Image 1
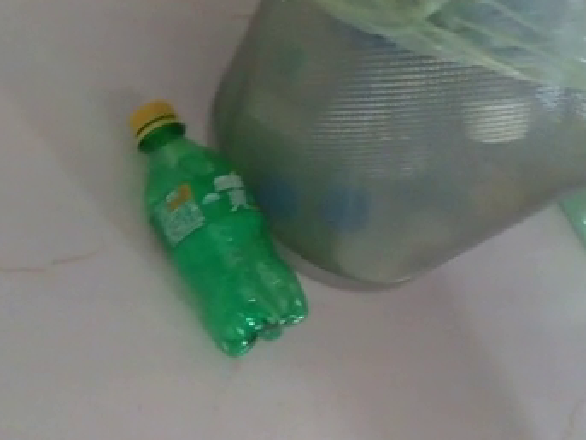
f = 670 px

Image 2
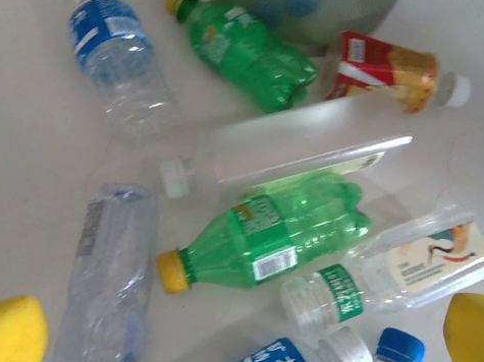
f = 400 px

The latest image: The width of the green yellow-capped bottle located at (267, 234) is 6cm.
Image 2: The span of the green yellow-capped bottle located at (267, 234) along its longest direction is 14cm.
